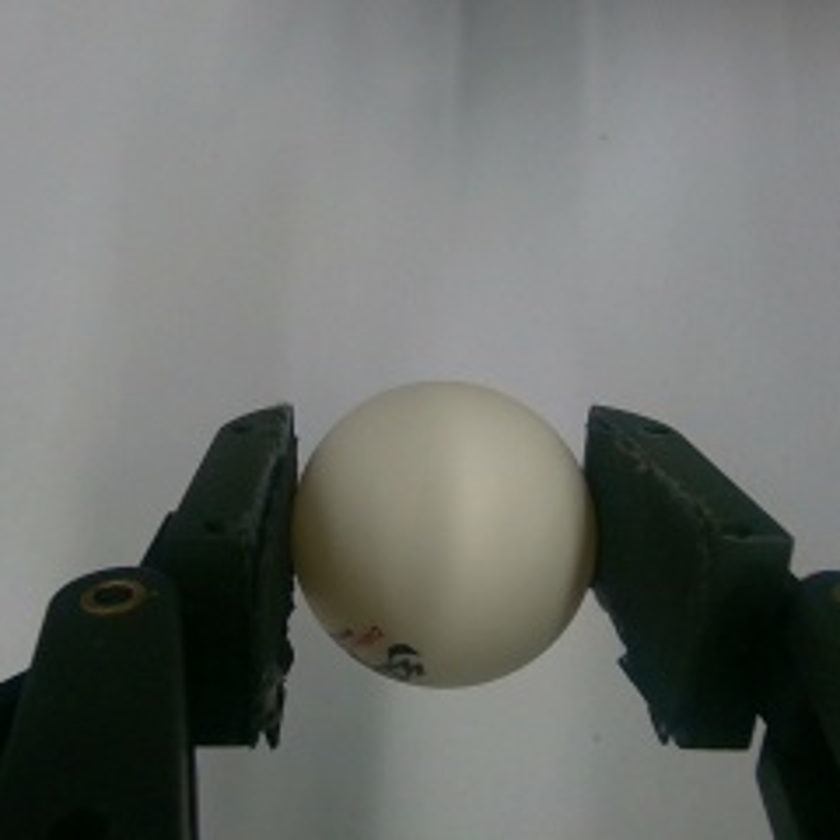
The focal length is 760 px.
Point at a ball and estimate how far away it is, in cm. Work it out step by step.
Location: (446, 533)
Opposite edges: (444, 383), (444, 687)
Span in pixels = 687 - 383 = 304 px
Actual span ≈ 3.4 cm
Distance from the camera = focal length * actual span / span in pixels = 760 * 3.4 / 304 = 8.5 cm
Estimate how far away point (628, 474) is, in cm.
7.9
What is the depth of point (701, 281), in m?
0.237
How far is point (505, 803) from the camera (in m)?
0.206
